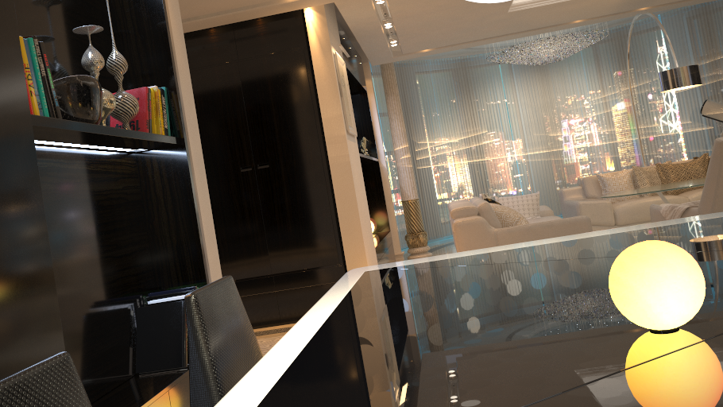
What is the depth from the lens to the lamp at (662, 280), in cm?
99.7
